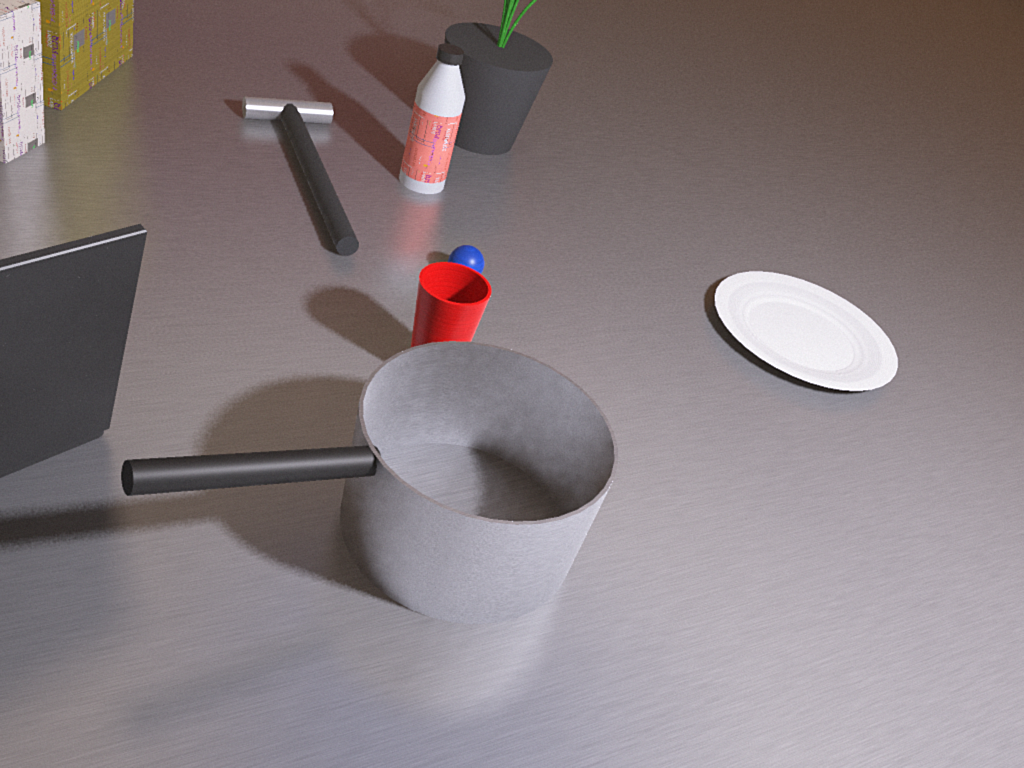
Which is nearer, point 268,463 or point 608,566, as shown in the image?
point 268,463

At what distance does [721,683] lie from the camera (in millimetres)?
770

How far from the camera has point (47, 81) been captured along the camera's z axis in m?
1.147

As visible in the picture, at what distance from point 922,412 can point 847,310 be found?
174 mm

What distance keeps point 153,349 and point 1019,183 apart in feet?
5.193

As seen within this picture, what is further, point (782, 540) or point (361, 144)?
point (361, 144)

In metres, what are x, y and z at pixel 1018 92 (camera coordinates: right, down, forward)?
(1.158, -0.666, 2.295)

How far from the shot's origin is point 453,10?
5.774 ft

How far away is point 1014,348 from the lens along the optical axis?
1.320 metres

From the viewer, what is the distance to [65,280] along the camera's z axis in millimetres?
635

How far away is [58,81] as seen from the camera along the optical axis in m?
1.145

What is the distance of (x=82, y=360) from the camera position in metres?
0.708

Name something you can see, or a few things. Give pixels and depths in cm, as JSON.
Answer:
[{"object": "pot", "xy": [458, 456], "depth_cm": 88.4}, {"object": "bottle", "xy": [434, 124], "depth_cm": 117.8}]

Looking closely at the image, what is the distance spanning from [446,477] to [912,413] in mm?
580

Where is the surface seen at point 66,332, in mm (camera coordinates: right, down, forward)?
(-299, -35, 673)

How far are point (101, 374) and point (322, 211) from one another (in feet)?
1.416

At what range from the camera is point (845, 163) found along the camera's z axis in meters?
1.676

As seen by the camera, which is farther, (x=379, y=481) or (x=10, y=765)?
(x=379, y=481)
